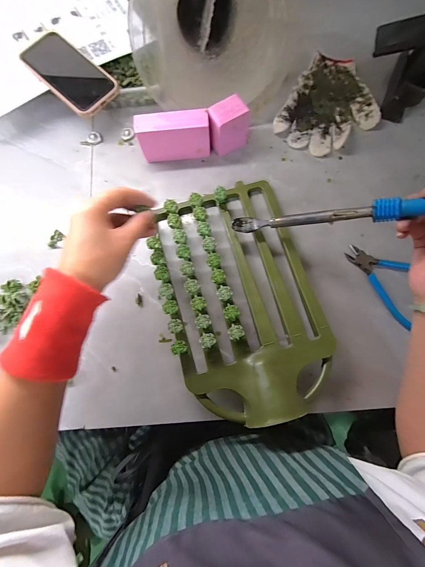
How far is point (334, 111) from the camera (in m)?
0.450
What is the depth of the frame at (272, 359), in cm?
37.0
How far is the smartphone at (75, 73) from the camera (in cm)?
41.2
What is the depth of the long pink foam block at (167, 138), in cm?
42.2
